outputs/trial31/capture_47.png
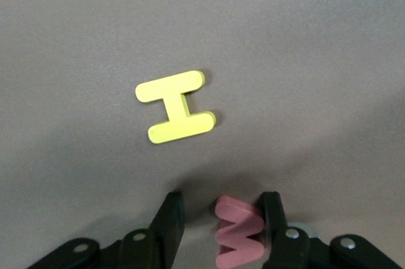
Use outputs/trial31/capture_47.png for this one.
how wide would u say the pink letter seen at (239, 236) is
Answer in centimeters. 2.3 cm
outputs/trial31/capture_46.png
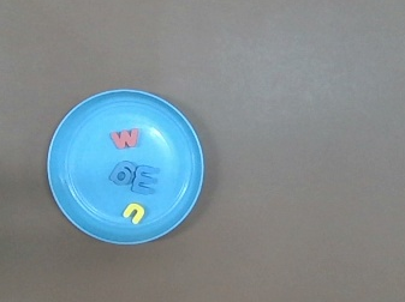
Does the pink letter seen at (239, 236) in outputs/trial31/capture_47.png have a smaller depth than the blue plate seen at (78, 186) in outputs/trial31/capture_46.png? yes
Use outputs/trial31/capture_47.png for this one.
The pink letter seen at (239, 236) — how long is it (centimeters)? 3.3 cm
